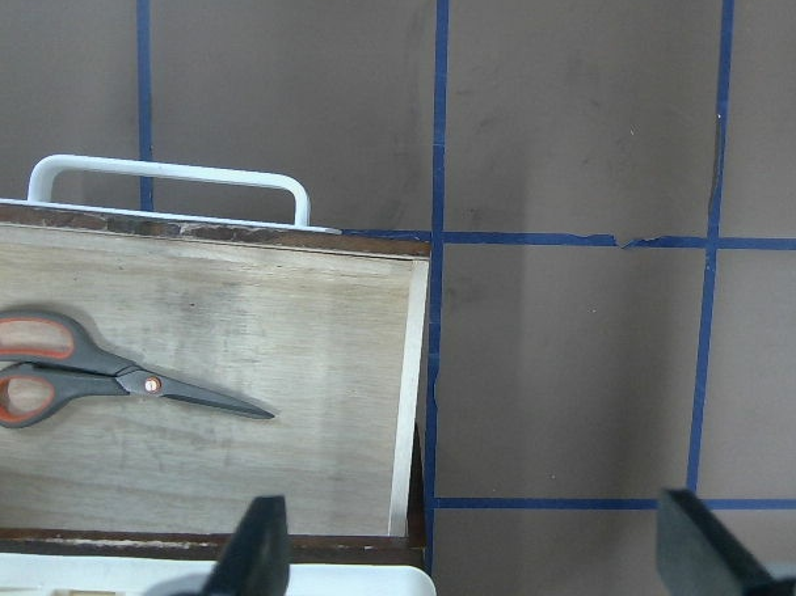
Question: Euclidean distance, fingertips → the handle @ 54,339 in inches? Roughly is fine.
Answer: 13

